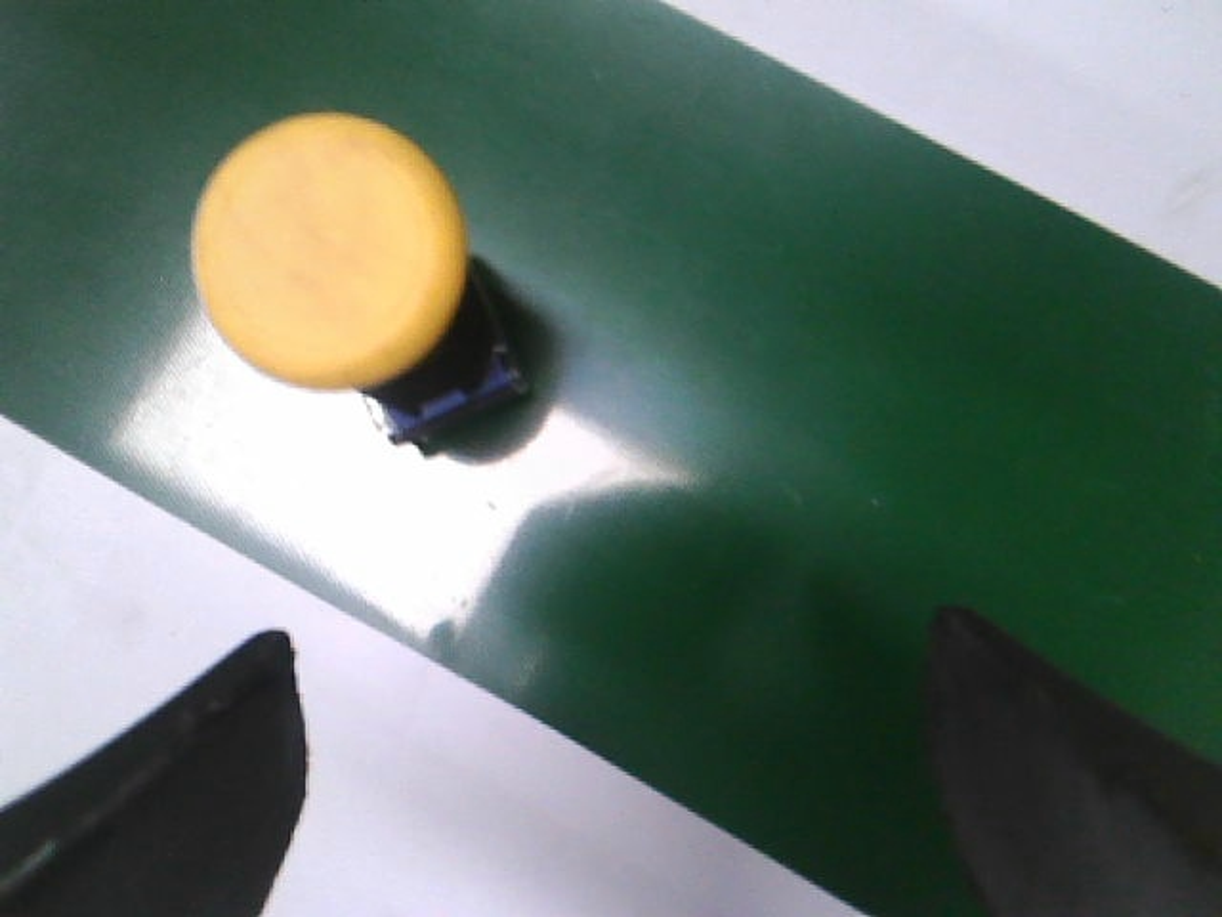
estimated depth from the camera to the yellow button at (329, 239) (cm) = 11.9
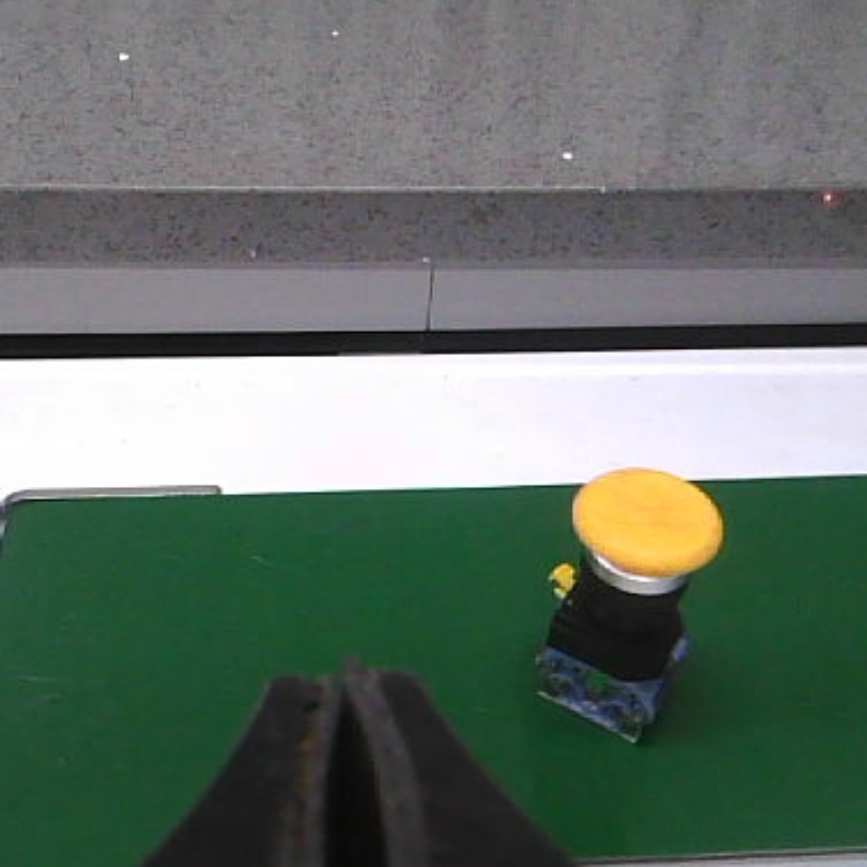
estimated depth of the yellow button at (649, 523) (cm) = 29.6
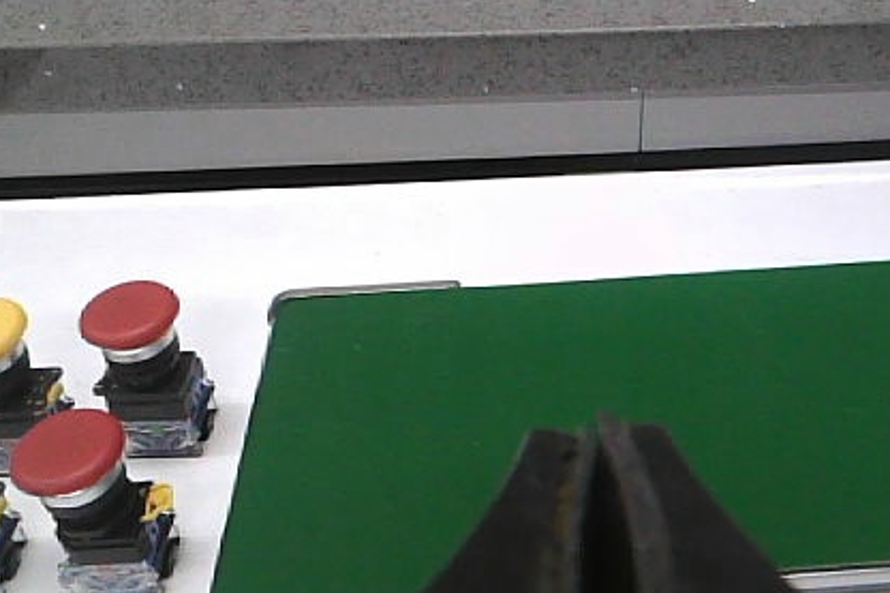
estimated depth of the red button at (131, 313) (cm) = 42.3
